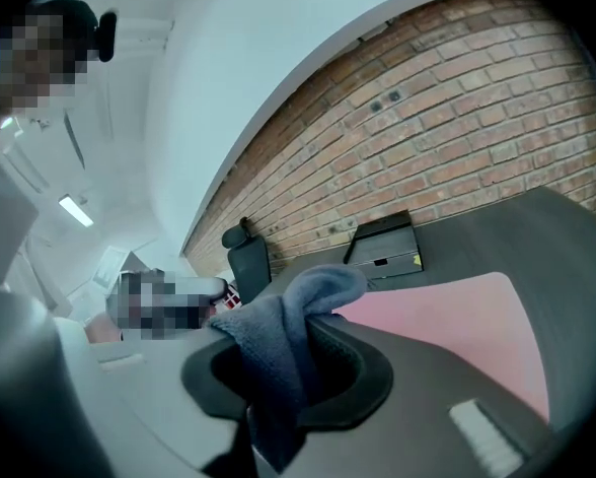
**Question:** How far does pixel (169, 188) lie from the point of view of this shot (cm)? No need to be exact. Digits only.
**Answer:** 140

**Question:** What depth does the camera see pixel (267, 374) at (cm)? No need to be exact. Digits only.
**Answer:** 7

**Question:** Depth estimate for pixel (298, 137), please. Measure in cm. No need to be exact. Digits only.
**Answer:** 59

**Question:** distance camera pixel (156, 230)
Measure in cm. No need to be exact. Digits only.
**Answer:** 290

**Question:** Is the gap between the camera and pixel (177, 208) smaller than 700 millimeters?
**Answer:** no

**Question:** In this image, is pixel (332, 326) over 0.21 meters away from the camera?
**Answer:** no

